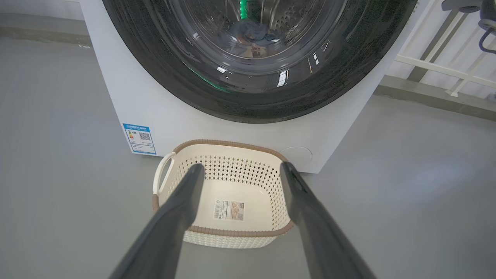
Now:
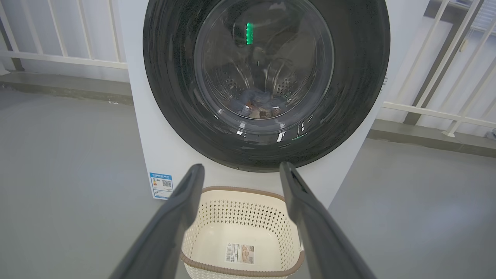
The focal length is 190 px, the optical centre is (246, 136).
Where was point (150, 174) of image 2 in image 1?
[124, 125]
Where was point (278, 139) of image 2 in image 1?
[275, 84]
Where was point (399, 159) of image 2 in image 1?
[399, 117]
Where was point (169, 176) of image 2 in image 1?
[147, 128]
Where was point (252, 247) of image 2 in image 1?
[242, 204]
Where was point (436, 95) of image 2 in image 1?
[448, 49]
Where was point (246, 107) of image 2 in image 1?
[237, 42]
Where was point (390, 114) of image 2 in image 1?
[396, 68]
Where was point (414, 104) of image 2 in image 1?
[422, 57]
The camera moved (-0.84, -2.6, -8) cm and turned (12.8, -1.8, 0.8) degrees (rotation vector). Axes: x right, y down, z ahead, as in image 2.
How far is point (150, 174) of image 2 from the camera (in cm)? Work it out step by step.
In image 1: (124, 125)
Lens distortion: small
Corrected for the turn = (124, 125) rotated by (-12.8, 1.8, -0.8) degrees = (131, 169)
Disparity in x = 131 - 150 = -19 px
Pixels from centre = 131 - 246 = -115 px
Depth = (focal length * move right - pixels from centre * move ahead) / disparity = (190 * (-0.84) - (-115) * (-8)) / (-19) = (-159.6 - 920) / (-19) = -1079.6 / (-19) = 56.8 cm
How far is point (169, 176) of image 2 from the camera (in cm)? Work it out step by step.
In image 1: (147, 128)
Lens distortion: small
Corrected for the turn = (147, 128) rotated by (-12.8, 1.8, -0.8) degrees = (153, 172)
Disparity in x = 153 - 169 = -16 px
Pixels from centre = 153 - 246 = -93 px
Depth = (focal length * move right - pixels from centre * move ahead) / disparity = (190 * (-0.84) - (-93) * (-8)) / (-16) = (-159.6 - 744) / (-16) = -903.6 / (-16) = 56.5 cm
